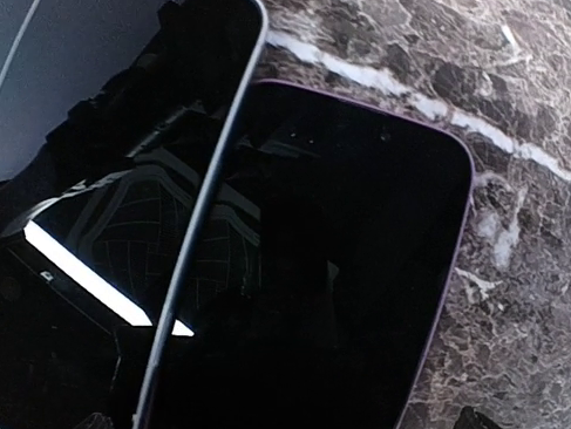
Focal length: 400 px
- Range to the point at (0, 380)?
- 9.7 cm.
- So how far away from us is the point at (459, 188) in this picture?
- 10.9 cm.
- What distance is the point at (253, 80) from the camera at?
- 11.3 cm.
- the depth at the point at (46, 133)?
- 10.1 cm.
